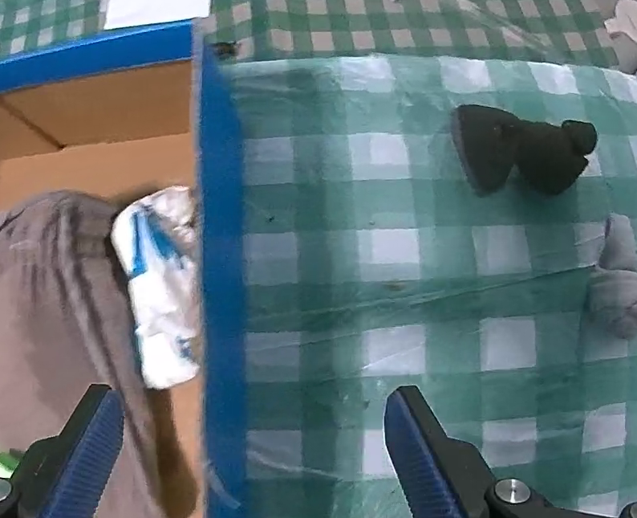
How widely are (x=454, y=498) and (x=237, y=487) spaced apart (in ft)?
0.57

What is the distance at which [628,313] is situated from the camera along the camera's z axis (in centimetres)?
24.2

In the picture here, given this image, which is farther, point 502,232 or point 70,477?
point 502,232

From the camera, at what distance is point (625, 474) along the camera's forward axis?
255 mm

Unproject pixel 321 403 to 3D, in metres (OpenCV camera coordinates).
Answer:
(0.003, 0.081, 0.268)

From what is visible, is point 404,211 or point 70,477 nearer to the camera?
point 70,477

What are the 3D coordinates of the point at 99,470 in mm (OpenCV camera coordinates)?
(-47, 47, 93)

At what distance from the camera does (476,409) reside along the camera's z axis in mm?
265

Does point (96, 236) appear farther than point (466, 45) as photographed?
No

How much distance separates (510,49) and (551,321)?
1.817 ft

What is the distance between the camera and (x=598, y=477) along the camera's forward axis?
255 millimetres

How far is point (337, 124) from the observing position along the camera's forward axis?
29.5 centimetres

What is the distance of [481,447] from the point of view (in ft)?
0.86

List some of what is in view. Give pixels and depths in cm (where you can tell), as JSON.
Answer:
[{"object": "grey cloth", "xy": [70, 332], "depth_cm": 22.6}, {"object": "cardboard box", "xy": [217, 285]}]

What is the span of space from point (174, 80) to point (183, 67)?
0.54 inches

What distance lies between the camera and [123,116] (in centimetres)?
26.2

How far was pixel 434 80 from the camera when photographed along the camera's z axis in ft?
0.98

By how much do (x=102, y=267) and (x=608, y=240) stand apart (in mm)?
291
